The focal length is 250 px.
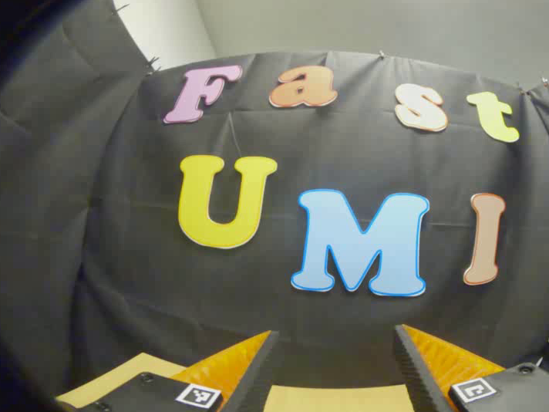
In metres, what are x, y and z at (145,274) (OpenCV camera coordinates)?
(-0.533, 0.289, 0.859)

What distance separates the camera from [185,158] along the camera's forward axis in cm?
88.6

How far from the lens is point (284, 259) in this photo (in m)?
0.77

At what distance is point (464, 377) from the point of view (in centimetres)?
5.4

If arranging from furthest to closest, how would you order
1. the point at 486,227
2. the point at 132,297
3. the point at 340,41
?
the point at 340,41, the point at 132,297, the point at 486,227

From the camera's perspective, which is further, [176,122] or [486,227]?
[176,122]

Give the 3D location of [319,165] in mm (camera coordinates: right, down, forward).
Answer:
(142, -149, 776)

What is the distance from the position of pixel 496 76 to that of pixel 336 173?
2.00 metres

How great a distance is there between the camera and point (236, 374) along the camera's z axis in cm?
8.7

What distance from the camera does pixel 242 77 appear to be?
88.6 cm

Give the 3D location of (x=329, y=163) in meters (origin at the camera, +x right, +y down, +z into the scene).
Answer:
(0.173, -0.158, 0.769)

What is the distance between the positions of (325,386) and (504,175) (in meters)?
1.12

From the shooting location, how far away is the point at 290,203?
2.572 ft

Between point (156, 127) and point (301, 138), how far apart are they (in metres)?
0.65

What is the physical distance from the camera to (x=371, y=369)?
0.64m

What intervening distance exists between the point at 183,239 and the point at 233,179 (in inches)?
11.86

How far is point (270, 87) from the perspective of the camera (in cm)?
84.9

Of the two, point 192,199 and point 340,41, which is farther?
point 340,41

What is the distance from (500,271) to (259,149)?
1.02 metres

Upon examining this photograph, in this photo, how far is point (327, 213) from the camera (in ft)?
2.46

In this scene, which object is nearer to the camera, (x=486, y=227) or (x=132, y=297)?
(x=486, y=227)

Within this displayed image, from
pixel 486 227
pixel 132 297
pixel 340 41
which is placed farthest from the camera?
pixel 340 41

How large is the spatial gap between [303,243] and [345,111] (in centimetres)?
52.8
